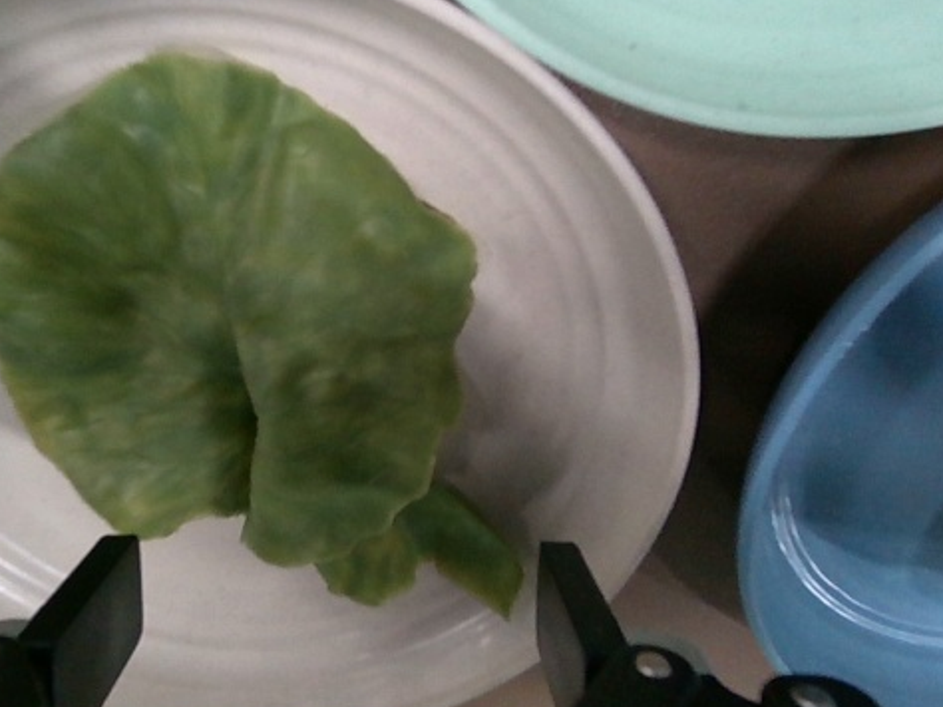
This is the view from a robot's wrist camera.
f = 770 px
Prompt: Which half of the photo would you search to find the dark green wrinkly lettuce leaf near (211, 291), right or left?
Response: left

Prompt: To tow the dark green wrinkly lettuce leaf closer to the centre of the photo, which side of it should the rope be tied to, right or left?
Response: right

